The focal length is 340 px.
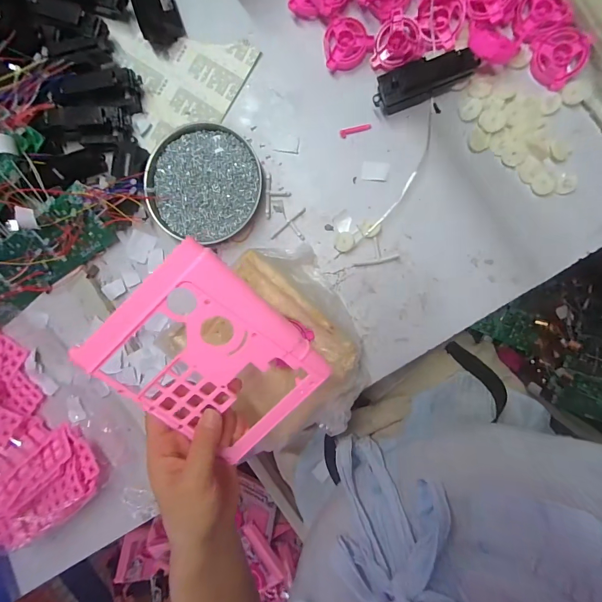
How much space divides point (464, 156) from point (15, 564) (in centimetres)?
75.9

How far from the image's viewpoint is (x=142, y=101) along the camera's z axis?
420 mm

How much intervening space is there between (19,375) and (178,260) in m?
0.366

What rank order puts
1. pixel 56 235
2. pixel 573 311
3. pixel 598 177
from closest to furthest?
pixel 598 177 → pixel 56 235 → pixel 573 311

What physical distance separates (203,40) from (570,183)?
0.446m

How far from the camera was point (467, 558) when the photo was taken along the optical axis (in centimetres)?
22.8

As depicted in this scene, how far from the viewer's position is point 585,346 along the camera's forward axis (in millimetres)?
638

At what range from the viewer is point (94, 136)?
1.355ft

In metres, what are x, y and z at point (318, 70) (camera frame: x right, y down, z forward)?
(0.021, -0.266, 0.395)

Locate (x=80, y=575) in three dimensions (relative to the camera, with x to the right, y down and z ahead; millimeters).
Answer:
(-637, 794, 990)

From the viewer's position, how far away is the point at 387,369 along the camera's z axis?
395 mm

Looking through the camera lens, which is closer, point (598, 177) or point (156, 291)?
point (156, 291)

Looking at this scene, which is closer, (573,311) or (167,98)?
(167,98)

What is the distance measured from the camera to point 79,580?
3.228 feet

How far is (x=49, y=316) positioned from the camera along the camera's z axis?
44.3 cm

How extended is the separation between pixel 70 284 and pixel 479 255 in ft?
1.621

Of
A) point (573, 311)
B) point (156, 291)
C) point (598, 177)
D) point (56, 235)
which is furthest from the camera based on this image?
point (573, 311)

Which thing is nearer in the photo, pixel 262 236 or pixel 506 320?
pixel 262 236

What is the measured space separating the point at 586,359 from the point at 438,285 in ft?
1.499

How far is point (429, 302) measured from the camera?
38.9cm

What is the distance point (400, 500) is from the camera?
0.281 metres

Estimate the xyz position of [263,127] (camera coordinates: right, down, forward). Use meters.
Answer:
(-0.044, -0.207, 0.407)

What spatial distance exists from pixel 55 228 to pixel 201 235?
6.81 inches
